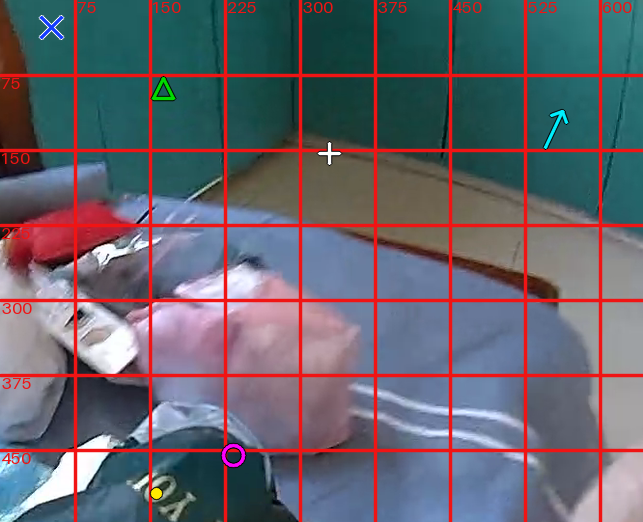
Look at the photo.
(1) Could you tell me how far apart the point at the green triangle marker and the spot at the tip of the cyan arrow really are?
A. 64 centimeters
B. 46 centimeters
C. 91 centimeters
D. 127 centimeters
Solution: C
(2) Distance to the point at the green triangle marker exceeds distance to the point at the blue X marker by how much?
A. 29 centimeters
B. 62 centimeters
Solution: A
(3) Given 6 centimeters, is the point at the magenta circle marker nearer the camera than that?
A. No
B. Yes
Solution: A
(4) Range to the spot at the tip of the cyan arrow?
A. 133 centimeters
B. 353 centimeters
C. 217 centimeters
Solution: A
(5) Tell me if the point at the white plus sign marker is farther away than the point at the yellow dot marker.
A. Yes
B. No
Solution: A
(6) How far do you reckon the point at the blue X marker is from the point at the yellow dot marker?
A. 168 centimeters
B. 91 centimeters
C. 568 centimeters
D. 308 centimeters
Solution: B
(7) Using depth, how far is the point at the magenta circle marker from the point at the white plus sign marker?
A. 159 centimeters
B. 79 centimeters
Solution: A
